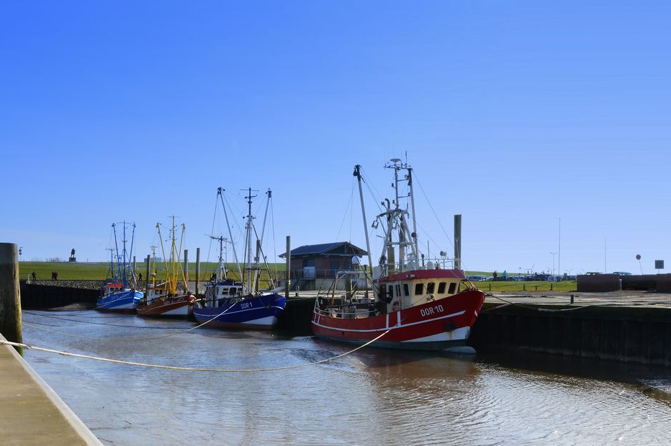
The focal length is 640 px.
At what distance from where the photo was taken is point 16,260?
57.0ft

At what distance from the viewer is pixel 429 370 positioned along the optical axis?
74.8ft

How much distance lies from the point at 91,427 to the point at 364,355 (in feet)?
51.4

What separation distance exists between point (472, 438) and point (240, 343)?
22085mm

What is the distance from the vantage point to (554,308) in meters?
25.8

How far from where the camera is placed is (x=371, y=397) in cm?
1787

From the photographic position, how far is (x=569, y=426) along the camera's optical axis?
14.4m

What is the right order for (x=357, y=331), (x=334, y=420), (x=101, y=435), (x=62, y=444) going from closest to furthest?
(x=62, y=444) → (x=101, y=435) → (x=334, y=420) → (x=357, y=331)

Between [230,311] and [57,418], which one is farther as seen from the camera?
[230,311]

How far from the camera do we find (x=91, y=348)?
30775 mm

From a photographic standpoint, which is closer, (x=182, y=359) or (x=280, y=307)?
(x=182, y=359)

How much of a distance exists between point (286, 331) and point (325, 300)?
5121 millimetres

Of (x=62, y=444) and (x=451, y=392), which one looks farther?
(x=451, y=392)

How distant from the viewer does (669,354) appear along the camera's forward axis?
71.0 feet

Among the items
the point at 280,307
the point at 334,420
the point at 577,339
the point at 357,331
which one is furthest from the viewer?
the point at 280,307

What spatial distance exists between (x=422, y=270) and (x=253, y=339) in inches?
481

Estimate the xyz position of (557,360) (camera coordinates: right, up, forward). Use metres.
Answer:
(8.54, -5.28, 24.74)

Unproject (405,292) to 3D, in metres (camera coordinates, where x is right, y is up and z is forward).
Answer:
(3.14, -3.11, 28.79)

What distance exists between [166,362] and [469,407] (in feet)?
44.8

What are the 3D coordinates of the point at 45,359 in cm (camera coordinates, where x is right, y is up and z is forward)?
(-1126, -530, 2498)

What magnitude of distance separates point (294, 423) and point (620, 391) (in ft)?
31.8

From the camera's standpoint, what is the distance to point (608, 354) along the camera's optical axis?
23.6 metres

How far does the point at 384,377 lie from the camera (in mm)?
21559
